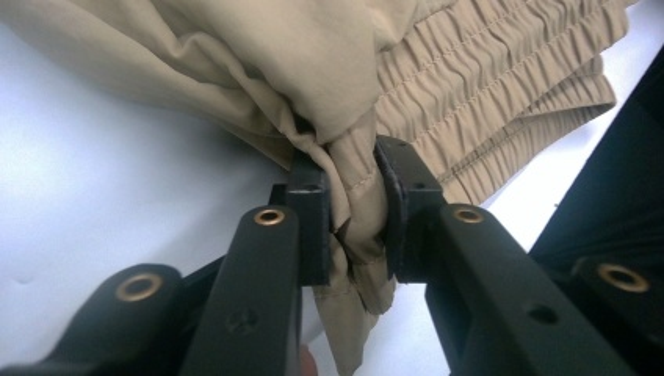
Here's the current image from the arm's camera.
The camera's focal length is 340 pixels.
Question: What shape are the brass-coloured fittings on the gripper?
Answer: They are round rings.

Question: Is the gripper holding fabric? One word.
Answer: Yes

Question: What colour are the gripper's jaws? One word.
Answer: Black

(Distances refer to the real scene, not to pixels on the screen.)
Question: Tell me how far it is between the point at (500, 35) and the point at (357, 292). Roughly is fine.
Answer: 14 centimeters

